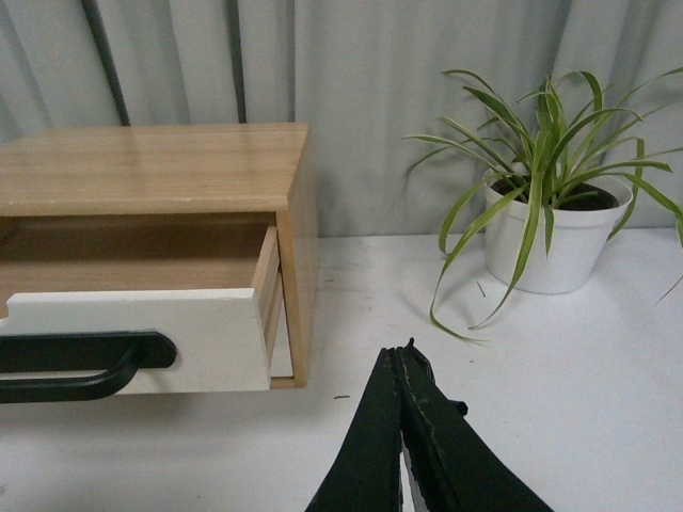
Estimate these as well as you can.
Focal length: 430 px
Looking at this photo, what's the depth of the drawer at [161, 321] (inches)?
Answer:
10
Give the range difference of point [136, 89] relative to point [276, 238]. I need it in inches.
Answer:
8
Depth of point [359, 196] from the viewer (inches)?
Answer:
27
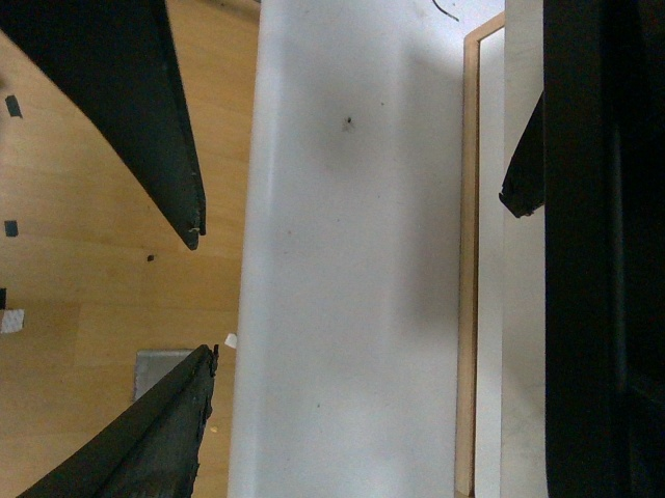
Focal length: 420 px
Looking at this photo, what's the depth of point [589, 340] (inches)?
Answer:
3
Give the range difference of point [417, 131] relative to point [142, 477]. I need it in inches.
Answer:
9
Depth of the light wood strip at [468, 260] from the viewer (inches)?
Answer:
12
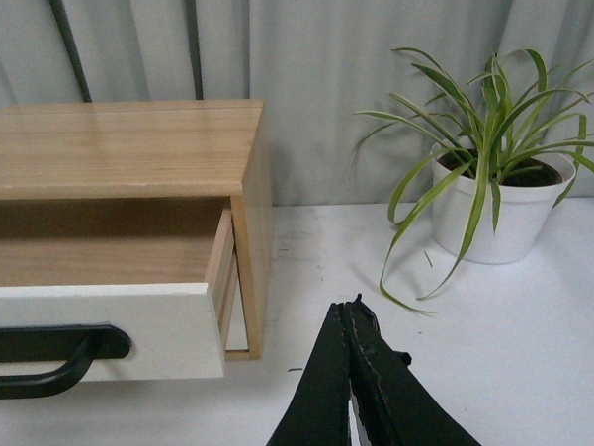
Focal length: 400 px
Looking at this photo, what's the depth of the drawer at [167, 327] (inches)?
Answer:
9
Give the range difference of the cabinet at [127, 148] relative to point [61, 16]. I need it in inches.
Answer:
-5
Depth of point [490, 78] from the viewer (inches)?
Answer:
20
